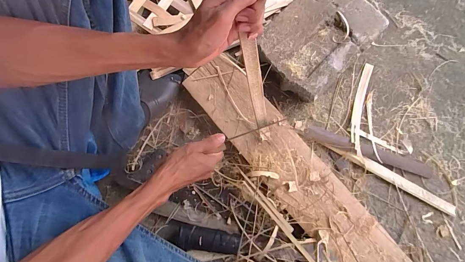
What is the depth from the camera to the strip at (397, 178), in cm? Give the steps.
Edge pixels: (327, 145), (455, 216)
True size across the view ≈ 33.5 cm
Apparent size = √((455 − 327)² + (216 − 145)²) = 146 px
Focal length ≈ 260 px
Distance = focal length × true size / apparent size = 260 × 33.5 / 146 = 59.7 cm
